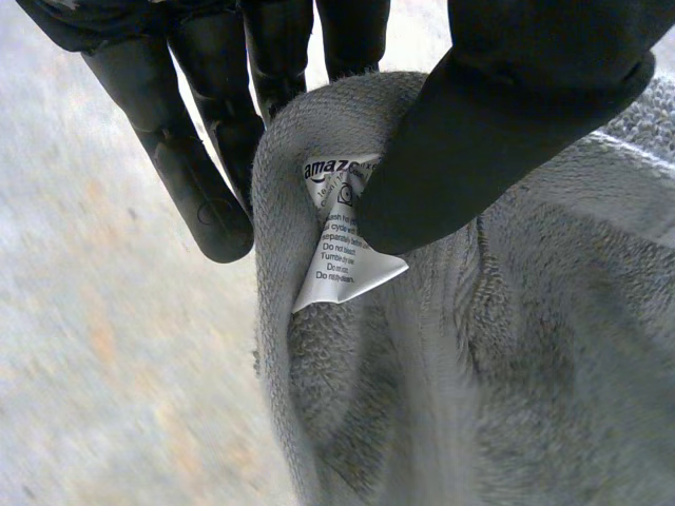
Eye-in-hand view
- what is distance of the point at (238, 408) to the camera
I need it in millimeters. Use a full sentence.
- The camera is separated from the point at (238, 408) by 473 mm.
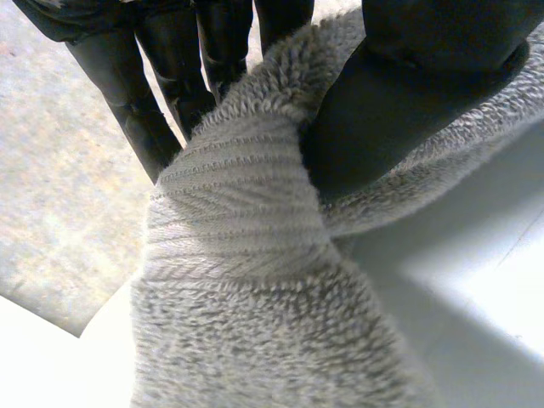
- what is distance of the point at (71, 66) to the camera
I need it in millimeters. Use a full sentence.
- The camera is separated from the point at (71, 66) by 537 mm.
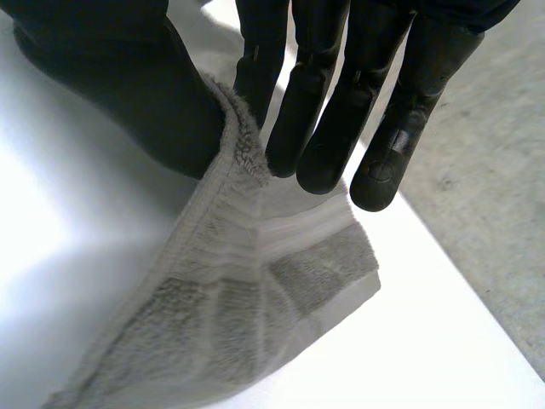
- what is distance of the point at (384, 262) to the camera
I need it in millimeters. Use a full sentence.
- The camera is separated from the point at (384, 262) by 487 mm.
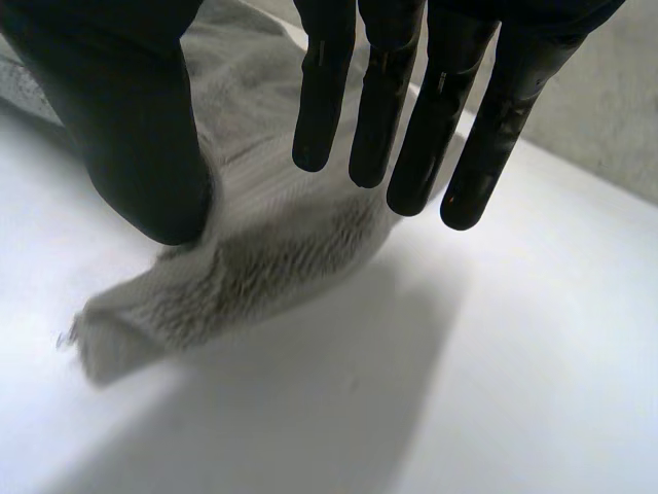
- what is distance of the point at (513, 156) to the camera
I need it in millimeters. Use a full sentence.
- The camera is separated from the point at (513, 156) by 526 mm.
